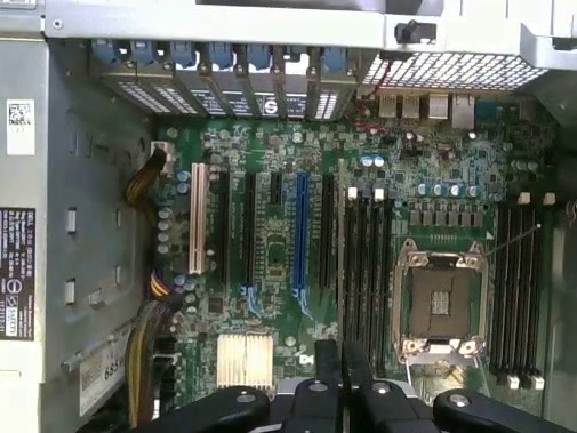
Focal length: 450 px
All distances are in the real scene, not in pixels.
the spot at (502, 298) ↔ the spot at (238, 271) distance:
21.8 centimeters
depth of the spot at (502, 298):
36.3 centimeters
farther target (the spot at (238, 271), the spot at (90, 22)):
the spot at (238, 271)
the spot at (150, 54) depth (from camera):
23.3 centimeters
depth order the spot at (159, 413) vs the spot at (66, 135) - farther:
the spot at (159, 413)
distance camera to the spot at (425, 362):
36.1 centimeters
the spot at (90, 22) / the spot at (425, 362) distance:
32.9 centimeters
